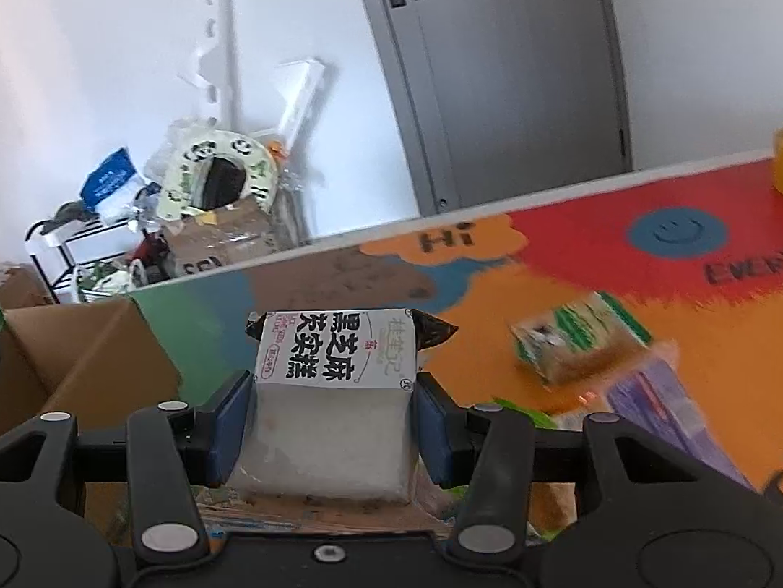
Q1. Determine whether the white snack pack is narrower than 20 millimetres. Answer yes or no.
A1. no

Q2. In this picture, how far from the camera is the white snack pack? Roughly is fine. Write numbers in words.
A2. one hundred thirty-three millimetres

